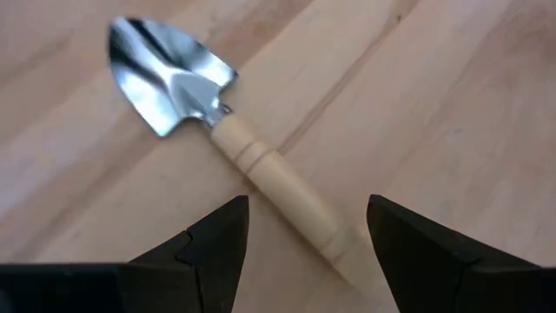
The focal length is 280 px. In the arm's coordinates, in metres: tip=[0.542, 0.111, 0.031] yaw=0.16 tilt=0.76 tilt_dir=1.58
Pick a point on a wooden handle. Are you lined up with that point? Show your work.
Wooden handle: pixel (336, 240)
Spot straight below the gripper: (304, 209)
Offset right in the picture ≈ 0.013 m
Offset up in the picture ≈ -0.012 m
Picture right, in the arm's axes = (cos(yaw), sin(yaw)) = (cos(0.16), sin(0.16)) = (0.987, 0.159)
Picture up, in the arm's axes = (-sin(yaw), cos(yaw)) = (-0.159, 0.987)
Move = offset right · picture right + offset up · picture up = 0.013 · (0.987, 0.159) + (-0.012) · (-0.159, 0.987) = (0.015, -0.010) m
Goal = tip + move = (0.542, 0.111) + (0.015, -0.010) = (0.557, 0.101) m
Length of the move = √(0.015² + (-0.010)²) = 0.018 m
Lined up (within 0.02 m)? 0.018 < 0.02, so yes
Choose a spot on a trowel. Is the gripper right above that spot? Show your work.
Trowel: pixel (172, 76)
Spot straight below the gripper: (304, 209)
Offset right in the picture ≈ -0.060 m
Offset up in the picture ≈ 0.059 m
Picture right, in the arm's axes = (cos(yaw), sin(yaw)) = (cos(0.16), sin(0.16)) = (0.987, 0.159)
Picture up, in the arm's axes = (-sin(yaw), cos(yaw)) = (-0.159, 0.987)
Move = offset right · picture right + offset up · picture up = -0.060 · (0.987, 0.159) + 0.059 · (-0.159, 0.987) = (-0.069, 0.049) m
Goal = tip + move = (0.542, 0.111) + (-0.069, 0.049) = (0.473, 0.160) m
Length of the move = √((-0.069)² + 0.049²) = 0.085 m
Lined up (within 0.02 m)? 0.085 ≥ 0.02, so no
